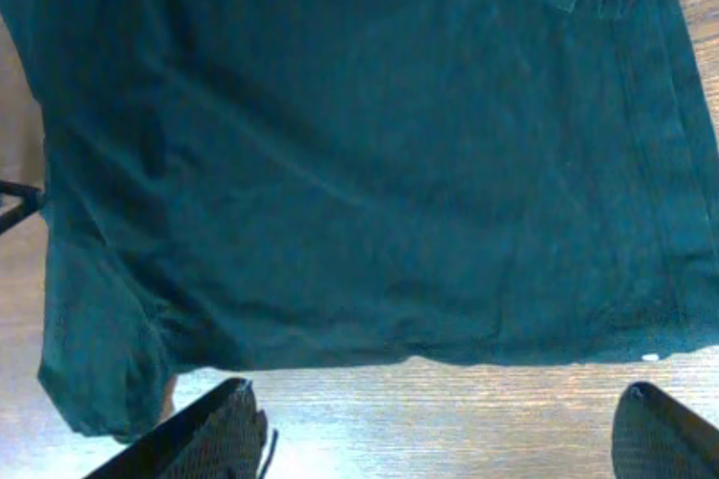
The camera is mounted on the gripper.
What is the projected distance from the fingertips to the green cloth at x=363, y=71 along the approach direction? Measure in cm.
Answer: 27.7 centimetres.
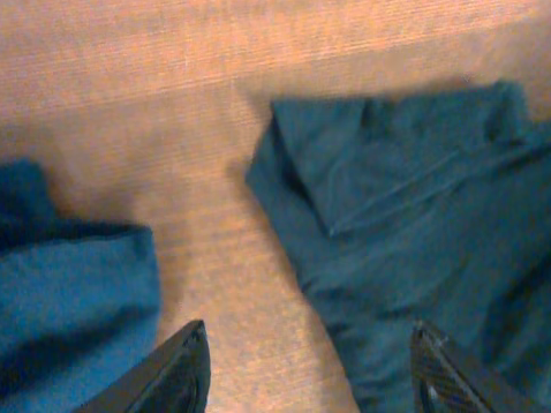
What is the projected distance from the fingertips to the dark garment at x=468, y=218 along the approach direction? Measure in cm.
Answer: 12.1 centimetres.
